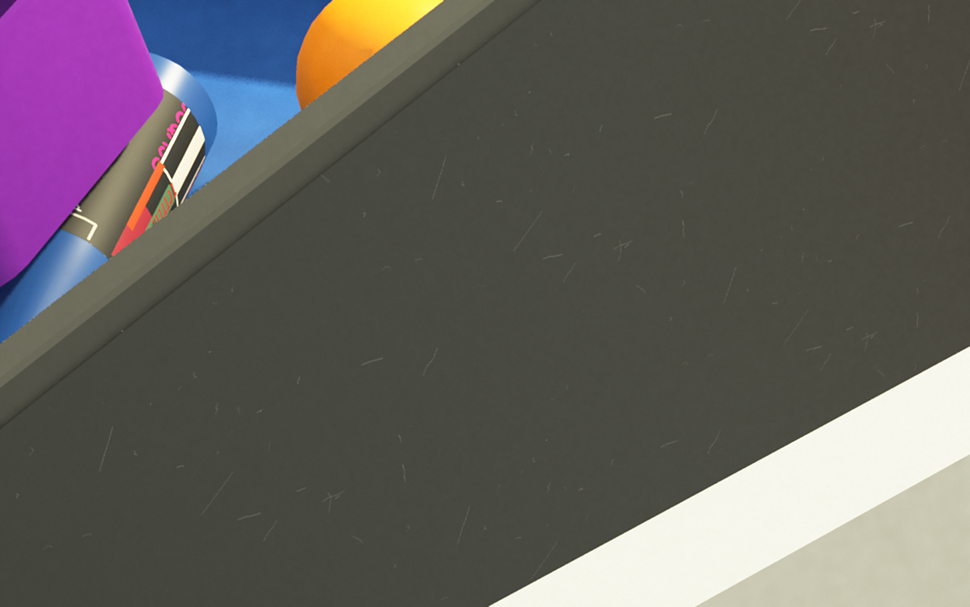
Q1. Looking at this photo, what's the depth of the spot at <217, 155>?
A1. 1.49 meters.

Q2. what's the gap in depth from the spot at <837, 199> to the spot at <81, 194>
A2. 0.47 meters.

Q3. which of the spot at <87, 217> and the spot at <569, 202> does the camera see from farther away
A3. The spot at <87, 217>.

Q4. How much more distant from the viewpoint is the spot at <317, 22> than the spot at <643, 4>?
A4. 0.66 meters.

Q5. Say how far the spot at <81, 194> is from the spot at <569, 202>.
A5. 0.59 meters.

